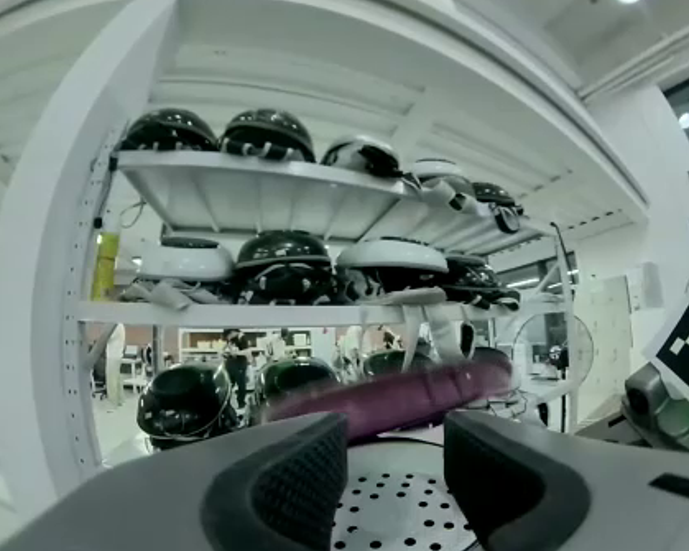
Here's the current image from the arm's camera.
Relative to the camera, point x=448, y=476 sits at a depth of 3.5 inches.
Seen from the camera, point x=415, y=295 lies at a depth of 26.5 inches.
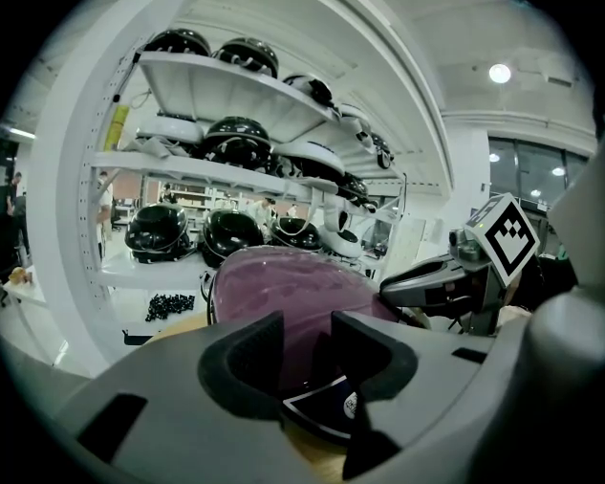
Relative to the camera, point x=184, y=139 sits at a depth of 14.2 inches.
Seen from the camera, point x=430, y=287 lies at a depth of 4.6 inches.
